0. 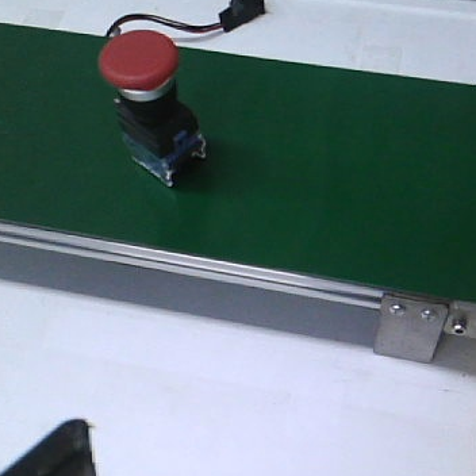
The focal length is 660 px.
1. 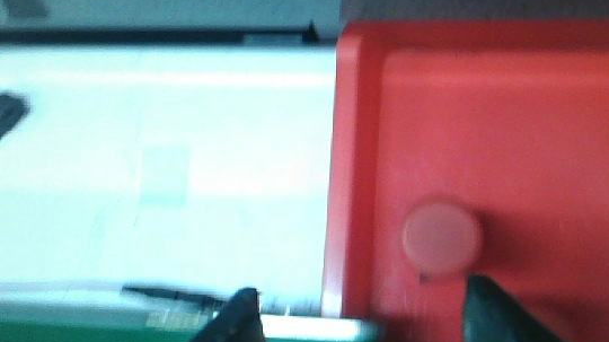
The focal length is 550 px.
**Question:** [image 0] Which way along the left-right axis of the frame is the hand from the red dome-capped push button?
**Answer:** Right

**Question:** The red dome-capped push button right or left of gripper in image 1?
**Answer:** Right

